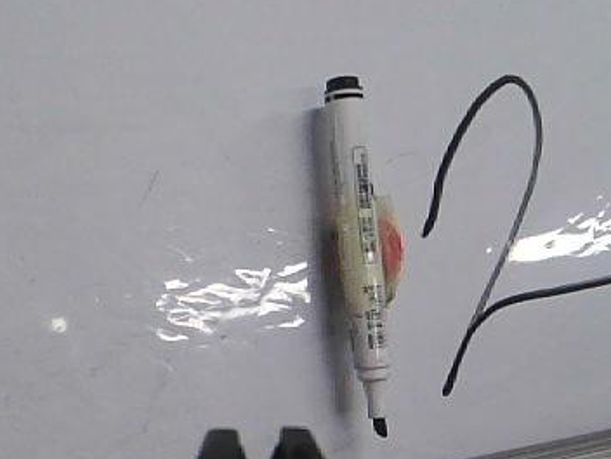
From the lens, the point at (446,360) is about 35.4 centimetres away.
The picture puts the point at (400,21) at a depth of 34.9 centimetres.
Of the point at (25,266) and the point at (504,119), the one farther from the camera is the point at (504,119).
